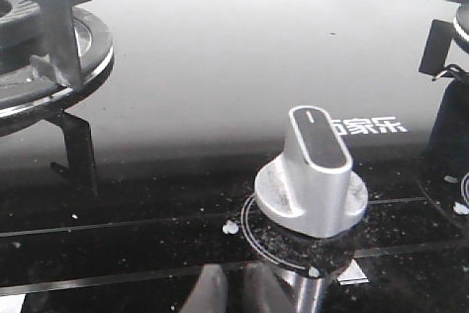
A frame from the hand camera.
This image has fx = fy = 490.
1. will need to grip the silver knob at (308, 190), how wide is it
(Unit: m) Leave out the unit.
0.036
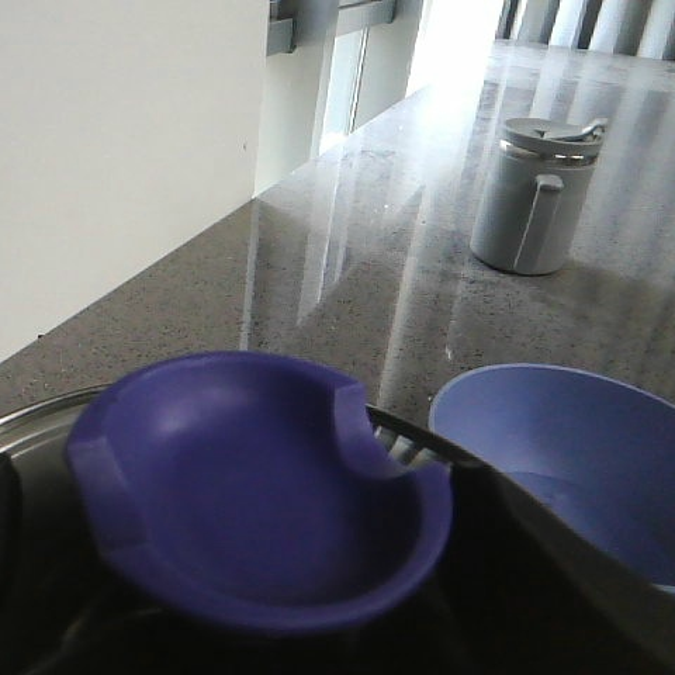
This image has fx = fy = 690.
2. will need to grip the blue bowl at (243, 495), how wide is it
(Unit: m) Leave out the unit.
0.056
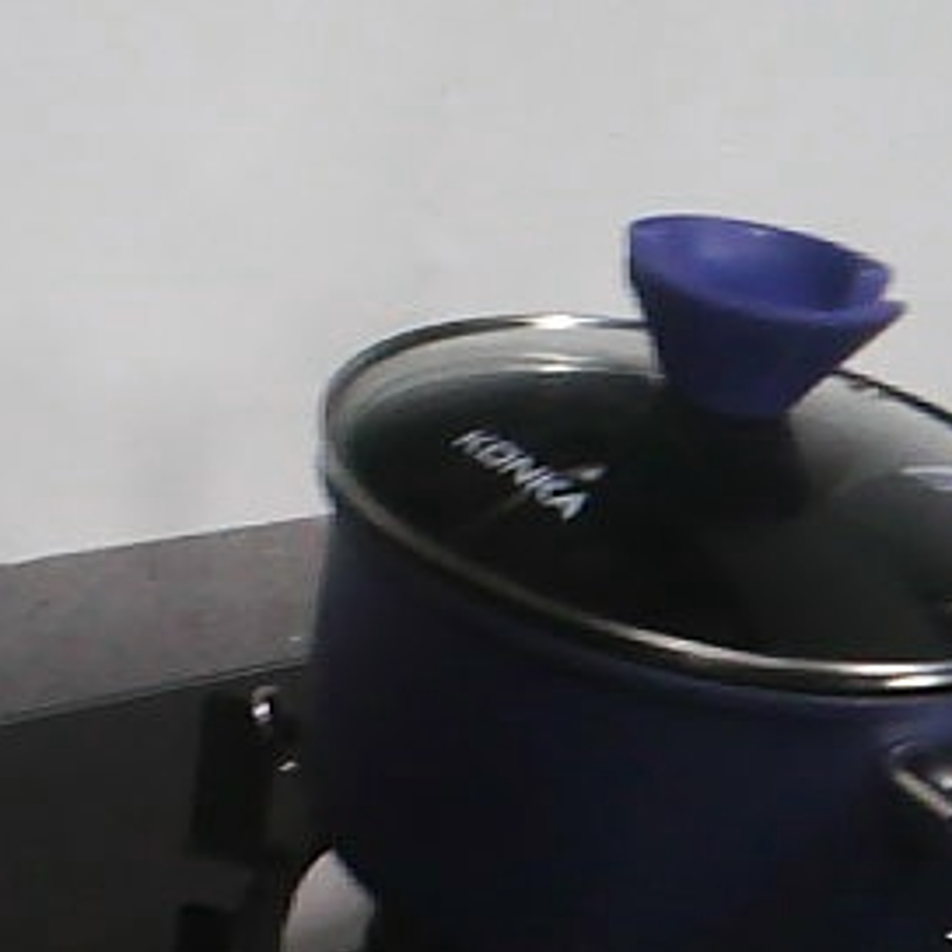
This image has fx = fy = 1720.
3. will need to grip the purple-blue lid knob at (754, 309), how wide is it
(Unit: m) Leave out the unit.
0.044
